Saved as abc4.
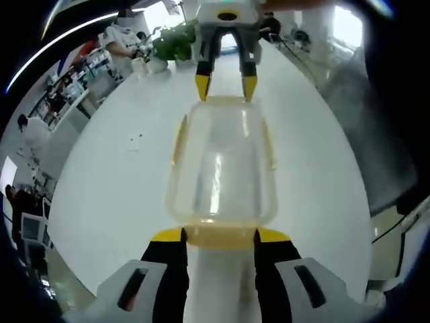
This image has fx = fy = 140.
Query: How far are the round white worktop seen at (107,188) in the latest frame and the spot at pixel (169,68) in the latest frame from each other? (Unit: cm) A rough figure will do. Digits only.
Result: 76
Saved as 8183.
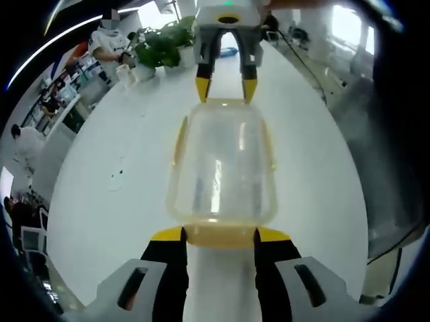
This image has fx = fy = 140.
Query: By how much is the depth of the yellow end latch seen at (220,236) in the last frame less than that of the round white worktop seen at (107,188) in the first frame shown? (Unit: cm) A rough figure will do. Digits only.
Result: 19
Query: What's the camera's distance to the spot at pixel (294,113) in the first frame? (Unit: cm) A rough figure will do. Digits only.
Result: 34
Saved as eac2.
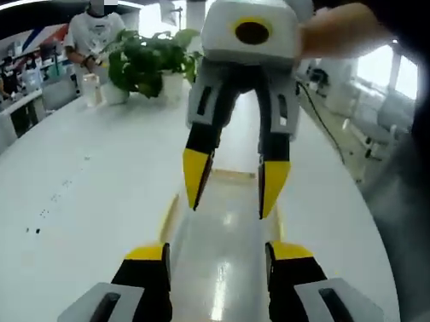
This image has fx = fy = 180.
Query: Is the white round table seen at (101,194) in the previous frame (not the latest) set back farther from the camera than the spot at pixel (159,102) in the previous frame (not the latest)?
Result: Nope.
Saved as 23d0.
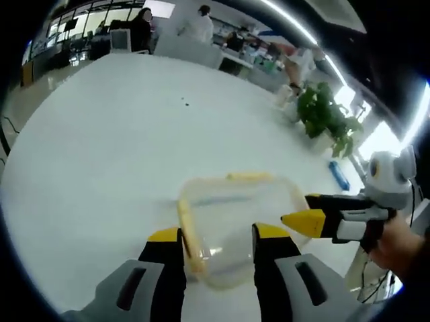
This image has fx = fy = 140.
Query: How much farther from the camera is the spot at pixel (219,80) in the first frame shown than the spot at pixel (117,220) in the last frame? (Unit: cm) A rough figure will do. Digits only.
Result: 35
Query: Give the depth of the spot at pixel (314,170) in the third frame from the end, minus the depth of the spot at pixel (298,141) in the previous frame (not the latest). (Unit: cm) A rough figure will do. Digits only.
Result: -20
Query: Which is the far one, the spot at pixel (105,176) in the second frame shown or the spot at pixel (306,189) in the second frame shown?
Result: spot at pixel (105,176) in the second frame shown
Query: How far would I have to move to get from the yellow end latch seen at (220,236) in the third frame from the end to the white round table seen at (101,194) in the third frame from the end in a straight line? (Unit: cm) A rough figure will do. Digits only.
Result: 37
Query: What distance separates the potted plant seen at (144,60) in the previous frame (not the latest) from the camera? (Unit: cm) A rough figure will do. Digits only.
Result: 47
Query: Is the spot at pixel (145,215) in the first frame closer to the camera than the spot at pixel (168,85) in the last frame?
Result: Yep.
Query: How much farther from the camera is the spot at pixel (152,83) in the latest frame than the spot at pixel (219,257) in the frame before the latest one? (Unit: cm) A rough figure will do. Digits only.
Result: 18
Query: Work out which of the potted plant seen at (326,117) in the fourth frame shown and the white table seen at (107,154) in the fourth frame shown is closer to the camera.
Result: white table
